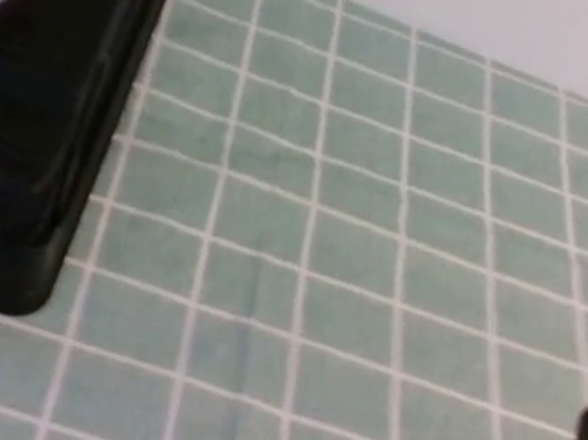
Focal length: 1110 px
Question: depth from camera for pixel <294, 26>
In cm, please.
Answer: The distance between the lens and pixel <294, 26> is 63.9 cm.

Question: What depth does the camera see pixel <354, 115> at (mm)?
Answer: From the viewpoint of this photo, pixel <354, 115> is 615 mm away.

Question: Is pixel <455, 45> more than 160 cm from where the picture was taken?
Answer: no

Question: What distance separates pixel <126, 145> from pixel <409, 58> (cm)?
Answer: Pixel <126, 145> and pixel <409, 58> sit about 20.5 cm from each other.

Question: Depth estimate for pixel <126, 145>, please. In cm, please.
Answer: The range from the camera to pixel <126, 145> is 53.5 cm.

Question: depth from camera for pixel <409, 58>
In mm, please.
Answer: Pixel <409, 58> has a depth from the camera of 663 mm.

